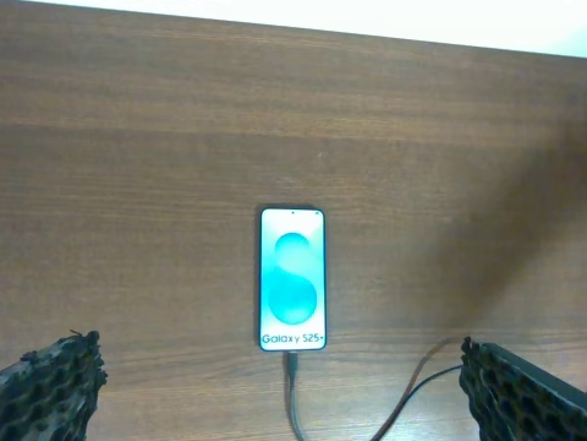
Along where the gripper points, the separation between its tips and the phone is 0.30 m.
